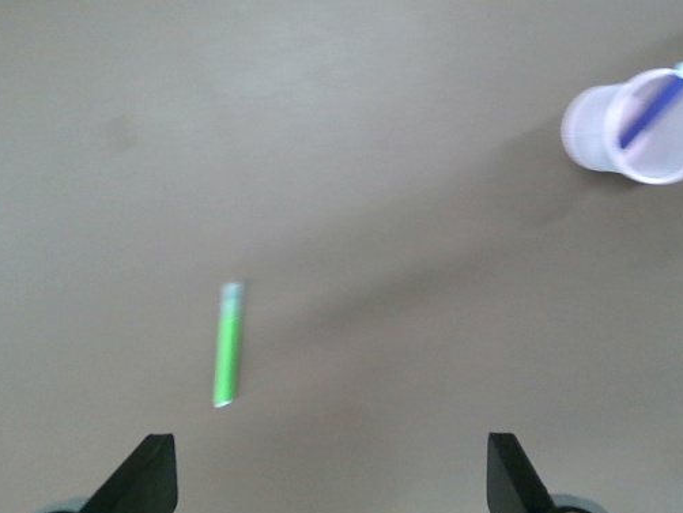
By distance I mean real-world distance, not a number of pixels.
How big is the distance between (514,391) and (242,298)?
304 millimetres

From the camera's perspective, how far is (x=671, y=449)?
0.572 m

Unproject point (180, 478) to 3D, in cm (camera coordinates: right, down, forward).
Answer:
(-17.5, 24.2, 58.6)

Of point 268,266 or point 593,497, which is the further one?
point 593,497

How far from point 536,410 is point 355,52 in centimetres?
41.5

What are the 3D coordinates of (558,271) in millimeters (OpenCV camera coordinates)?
(222, 15, 530)

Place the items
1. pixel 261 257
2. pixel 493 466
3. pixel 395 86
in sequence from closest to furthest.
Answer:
pixel 493 466
pixel 395 86
pixel 261 257

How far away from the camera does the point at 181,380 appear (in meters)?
0.561

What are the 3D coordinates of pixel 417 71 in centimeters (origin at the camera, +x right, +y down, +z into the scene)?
(7.1, -17.4, 48.9)

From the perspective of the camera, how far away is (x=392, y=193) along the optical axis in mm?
515

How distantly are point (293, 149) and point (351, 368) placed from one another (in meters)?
0.232

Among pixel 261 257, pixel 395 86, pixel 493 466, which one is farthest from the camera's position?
pixel 261 257

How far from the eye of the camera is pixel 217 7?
480 mm

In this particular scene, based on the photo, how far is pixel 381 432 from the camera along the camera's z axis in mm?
571

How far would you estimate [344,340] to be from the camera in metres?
0.549

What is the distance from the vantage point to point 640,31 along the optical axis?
477 millimetres

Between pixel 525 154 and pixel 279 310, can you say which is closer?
pixel 525 154

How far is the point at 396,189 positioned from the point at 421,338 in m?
0.156

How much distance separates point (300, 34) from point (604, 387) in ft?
1.571

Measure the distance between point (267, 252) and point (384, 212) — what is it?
0.403ft

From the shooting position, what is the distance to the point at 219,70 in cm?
49.2

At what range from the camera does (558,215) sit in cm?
51.7
